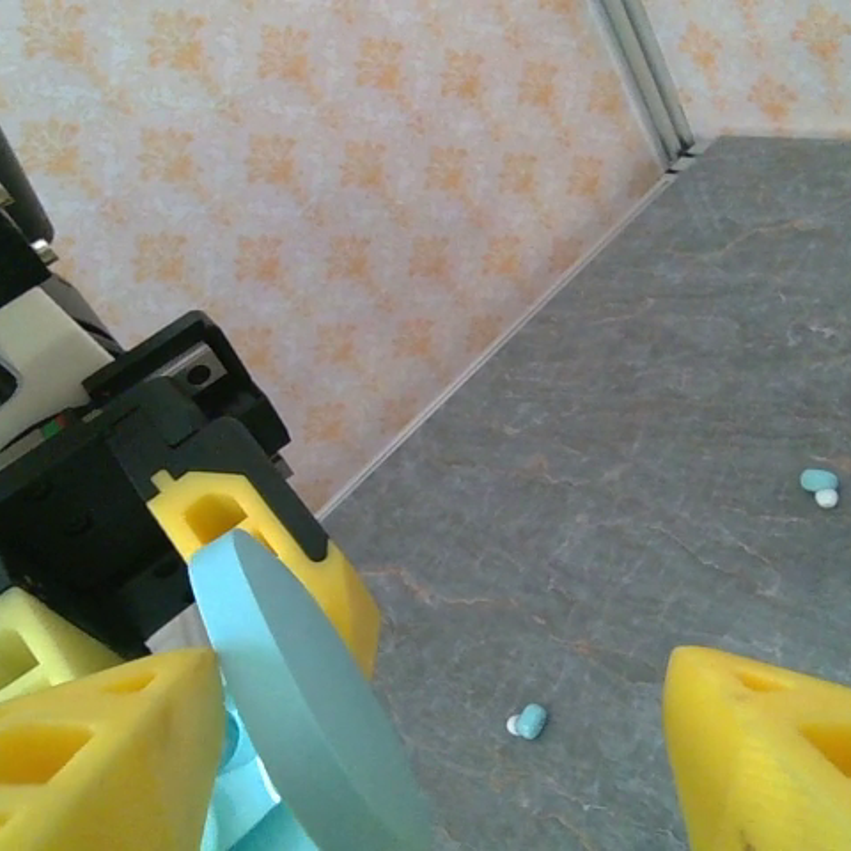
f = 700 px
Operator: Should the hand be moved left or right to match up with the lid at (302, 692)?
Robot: Left, that's it.
